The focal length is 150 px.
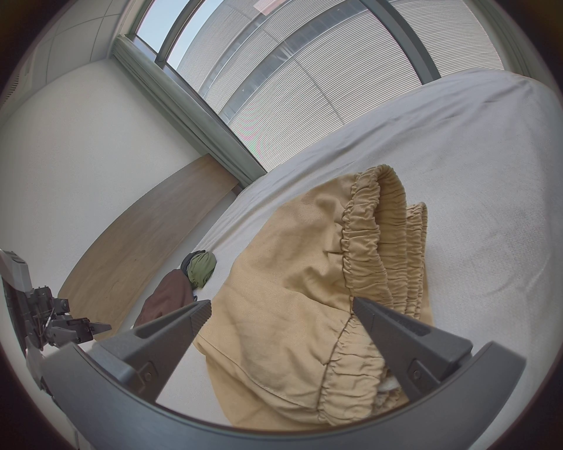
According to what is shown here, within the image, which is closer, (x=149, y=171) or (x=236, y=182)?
(x=149, y=171)

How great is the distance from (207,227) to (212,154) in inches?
24.98

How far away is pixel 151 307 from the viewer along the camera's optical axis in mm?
327

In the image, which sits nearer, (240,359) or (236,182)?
(240,359)

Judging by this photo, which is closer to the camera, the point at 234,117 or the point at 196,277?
the point at 196,277

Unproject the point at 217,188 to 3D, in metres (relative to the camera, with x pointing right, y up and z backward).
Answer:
(-0.517, 0.294, -1.158)

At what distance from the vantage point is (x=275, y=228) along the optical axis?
8.33 inches

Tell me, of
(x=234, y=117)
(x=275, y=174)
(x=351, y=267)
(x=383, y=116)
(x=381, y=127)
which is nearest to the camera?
(x=351, y=267)

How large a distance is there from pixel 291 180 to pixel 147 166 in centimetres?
113.1

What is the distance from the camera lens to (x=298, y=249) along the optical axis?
15.9 cm

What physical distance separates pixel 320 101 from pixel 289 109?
0.21 meters

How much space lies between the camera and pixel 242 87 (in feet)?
2.84

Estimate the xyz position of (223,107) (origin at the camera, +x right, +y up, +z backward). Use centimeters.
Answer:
(-47.3, 96.3, -100.6)

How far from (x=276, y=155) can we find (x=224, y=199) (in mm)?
564

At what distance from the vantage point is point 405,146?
0.20 meters

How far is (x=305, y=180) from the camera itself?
1.264 ft

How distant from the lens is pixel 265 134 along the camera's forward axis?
1064mm

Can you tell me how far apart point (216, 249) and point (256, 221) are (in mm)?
203

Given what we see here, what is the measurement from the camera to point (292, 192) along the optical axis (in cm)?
37.9

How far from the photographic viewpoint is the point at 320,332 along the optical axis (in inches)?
3.50

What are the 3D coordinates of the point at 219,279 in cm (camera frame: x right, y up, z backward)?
(-14.0, -12.2, -32.0)

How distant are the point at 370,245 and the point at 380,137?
13.87 inches

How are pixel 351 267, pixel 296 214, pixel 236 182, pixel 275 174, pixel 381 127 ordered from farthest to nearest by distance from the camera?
pixel 236 182
pixel 275 174
pixel 381 127
pixel 296 214
pixel 351 267
